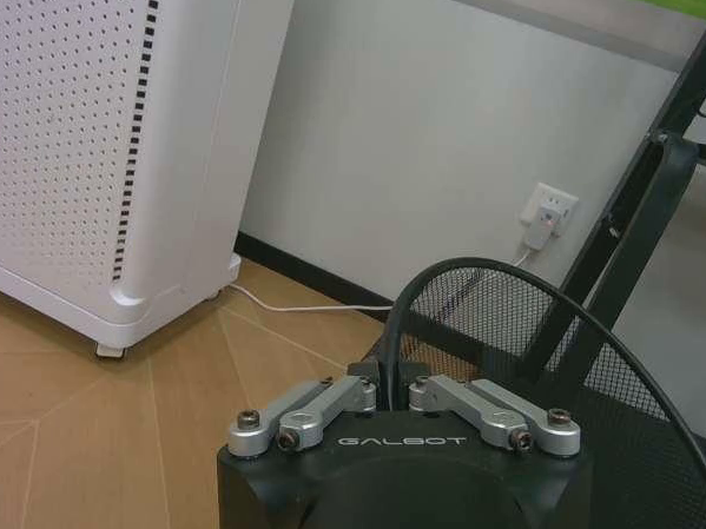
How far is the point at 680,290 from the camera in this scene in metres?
0.895

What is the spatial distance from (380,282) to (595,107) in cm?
57.6

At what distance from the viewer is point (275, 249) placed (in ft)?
3.842

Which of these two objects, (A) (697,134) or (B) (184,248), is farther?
(A) (697,134)

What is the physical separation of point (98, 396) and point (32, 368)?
0.108 m

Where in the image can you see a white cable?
(294, 308)

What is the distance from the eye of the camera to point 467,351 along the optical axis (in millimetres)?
1073

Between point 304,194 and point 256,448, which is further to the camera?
point 304,194

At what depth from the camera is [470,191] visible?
974 mm

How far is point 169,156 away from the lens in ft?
1.967

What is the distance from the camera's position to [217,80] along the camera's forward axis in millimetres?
626

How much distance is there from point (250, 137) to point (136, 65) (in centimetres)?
26.1

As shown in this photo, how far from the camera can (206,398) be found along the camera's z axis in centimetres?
73.8

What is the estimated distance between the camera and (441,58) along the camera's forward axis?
0.914m

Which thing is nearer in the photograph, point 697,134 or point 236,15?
point 236,15

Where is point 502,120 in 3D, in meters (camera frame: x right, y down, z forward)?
(0.298, -0.286, 0.912)

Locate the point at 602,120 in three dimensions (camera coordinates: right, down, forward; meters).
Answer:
(0.470, -0.271, 0.854)

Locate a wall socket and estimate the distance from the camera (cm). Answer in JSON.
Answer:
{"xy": [549, 212], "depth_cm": 90.6}

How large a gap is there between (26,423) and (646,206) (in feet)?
2.889
